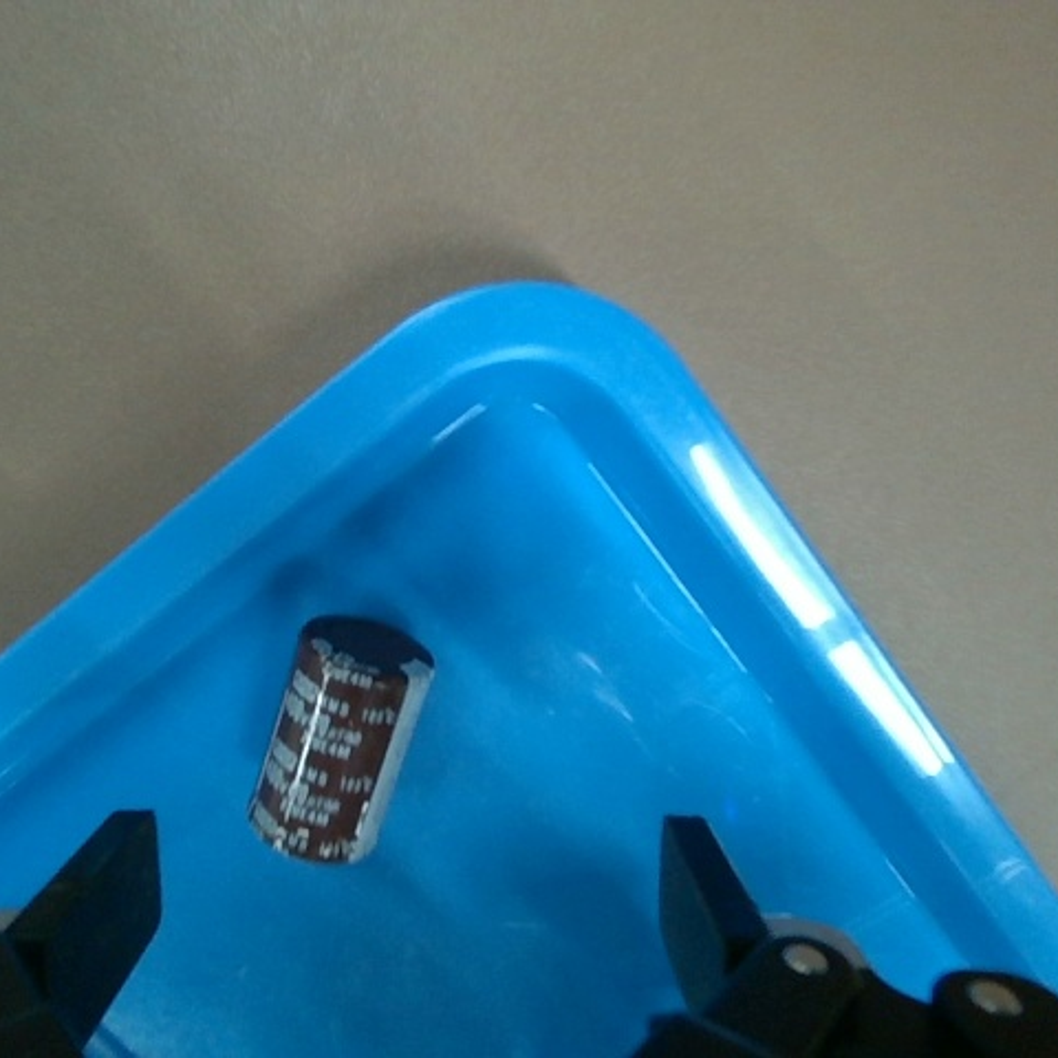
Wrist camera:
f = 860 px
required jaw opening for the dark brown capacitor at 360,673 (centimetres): 2.6
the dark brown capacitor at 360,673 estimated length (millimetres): 51
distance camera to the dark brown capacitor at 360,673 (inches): 6.6
